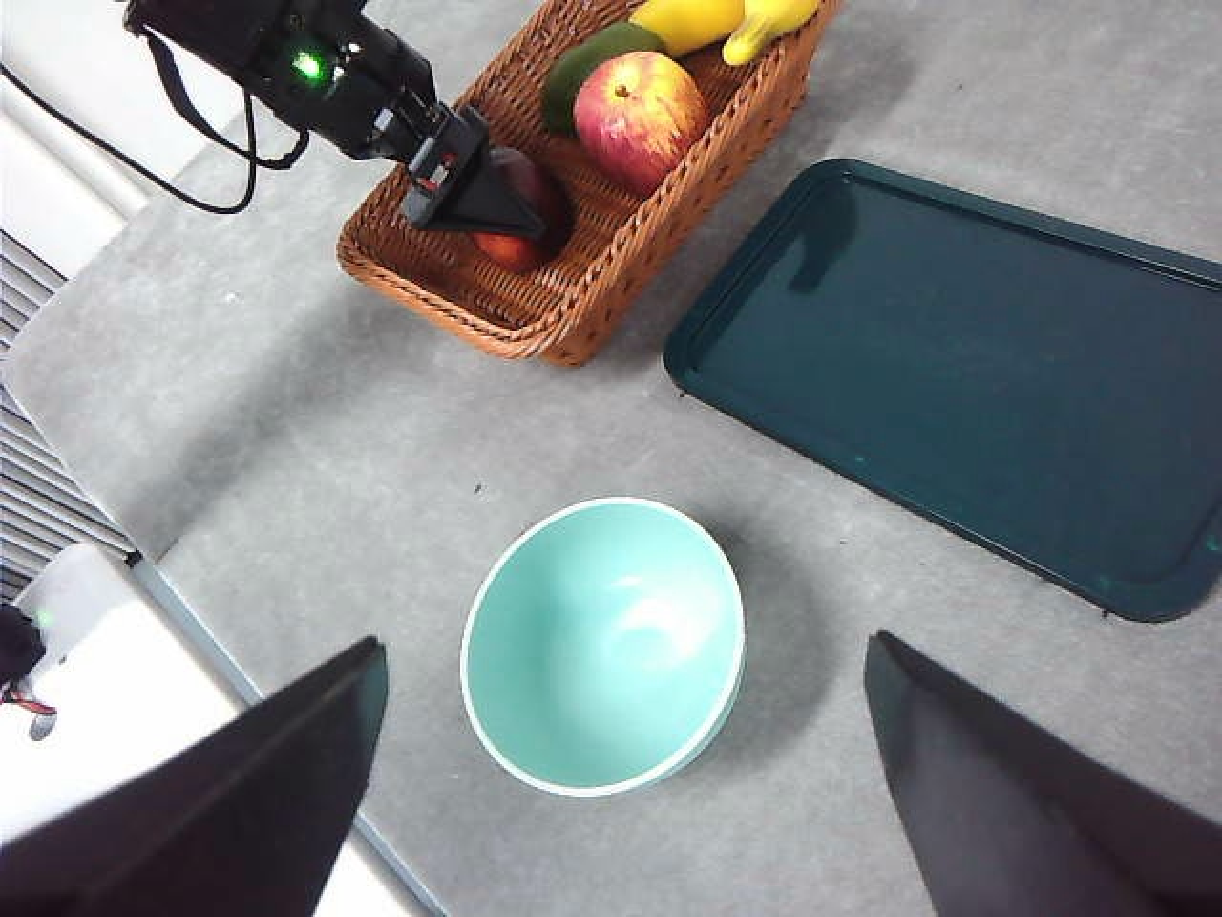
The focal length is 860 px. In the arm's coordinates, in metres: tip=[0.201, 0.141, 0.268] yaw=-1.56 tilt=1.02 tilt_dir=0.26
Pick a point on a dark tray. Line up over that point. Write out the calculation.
Dark tray: at (965, 373)
Going straight down, the gripper lands at: (876, 898)
Error right in the image: about 0.076 m
Error up in the image: about 0.211 m
Image right, in the arm's axes = (cos(yaw), sin(yaw)) = (cos(-1.56), sin(-1.56)) = (0.011, -1.000)
Image up, in the arm's axes = (-sin(yaw), cos(yaw)) = (1.000, 0.011)
Move = error right * image right + error up * image up = 0.076 * (0.011, -1.000) + 0.211 * (1.000, 0.011) = (0.212, -0.074) m
Goal = tip + move = (0.201, 0.141) + (0.212, -0.074) = (0.413, 0.067) m
Length of the move = sqrt(0.212^2 + (-0.074)^2) = 0.225 m
Already lined up (within 0.02 m)? 0.225 >= 0.02, so no
